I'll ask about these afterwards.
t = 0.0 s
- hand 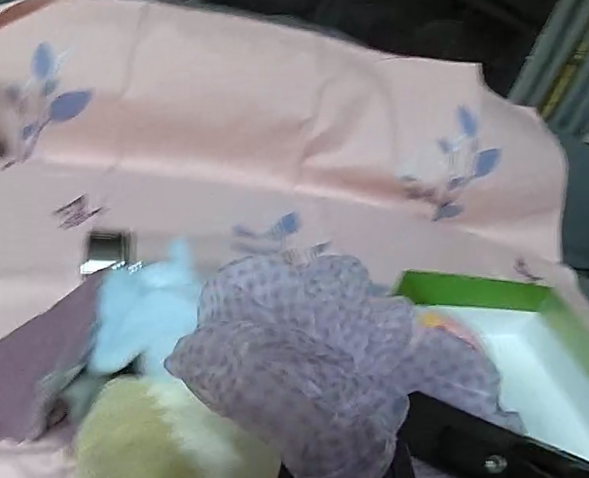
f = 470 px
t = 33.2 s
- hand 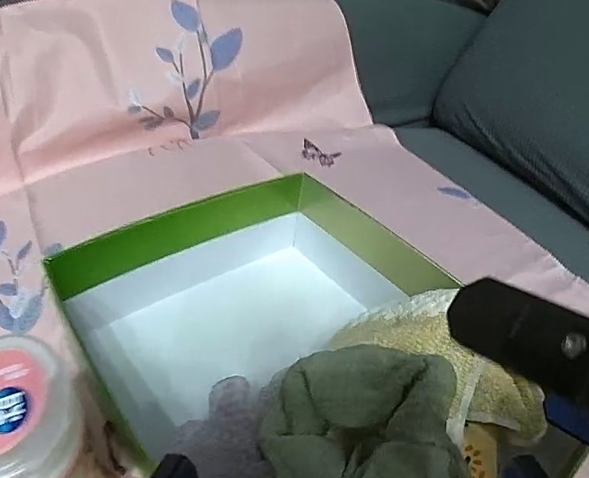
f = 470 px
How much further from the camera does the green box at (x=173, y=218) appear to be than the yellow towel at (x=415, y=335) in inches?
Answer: Just about 3.8 inches.
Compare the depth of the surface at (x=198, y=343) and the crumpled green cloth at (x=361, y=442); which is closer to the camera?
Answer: The nearer one is the crumpled green cloth at (x=361, y=442).
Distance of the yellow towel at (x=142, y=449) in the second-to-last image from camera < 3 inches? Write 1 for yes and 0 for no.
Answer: 0
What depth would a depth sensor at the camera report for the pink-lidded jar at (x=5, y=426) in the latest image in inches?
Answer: I'd estimate 5.1 inches.
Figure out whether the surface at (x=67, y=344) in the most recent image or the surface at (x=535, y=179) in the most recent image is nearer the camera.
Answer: That's the surface at (x=67, y=344) in the most recent image.
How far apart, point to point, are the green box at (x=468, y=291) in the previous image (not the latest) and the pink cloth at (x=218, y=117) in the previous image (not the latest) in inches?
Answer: About 14.8 inches apart.
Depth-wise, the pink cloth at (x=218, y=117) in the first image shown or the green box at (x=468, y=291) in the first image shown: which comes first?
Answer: Pretty sure it's the green box.
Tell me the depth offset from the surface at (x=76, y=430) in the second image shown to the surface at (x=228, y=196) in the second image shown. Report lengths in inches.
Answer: 6.8 inches behind.
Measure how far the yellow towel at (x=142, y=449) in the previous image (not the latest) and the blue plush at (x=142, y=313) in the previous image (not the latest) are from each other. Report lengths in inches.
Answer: About 3.0 inches apart.
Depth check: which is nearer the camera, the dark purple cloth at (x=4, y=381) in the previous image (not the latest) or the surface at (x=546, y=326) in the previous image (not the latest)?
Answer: The dark purple cloth at (x=4, y=381) in the previous image (not the latest) is closest.
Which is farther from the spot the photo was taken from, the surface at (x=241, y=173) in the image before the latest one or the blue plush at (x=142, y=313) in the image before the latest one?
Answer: The surface at (x=241, y=173) in the image before the latest one is more distant.
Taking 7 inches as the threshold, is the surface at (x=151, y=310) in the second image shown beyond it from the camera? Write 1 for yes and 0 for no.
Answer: 1
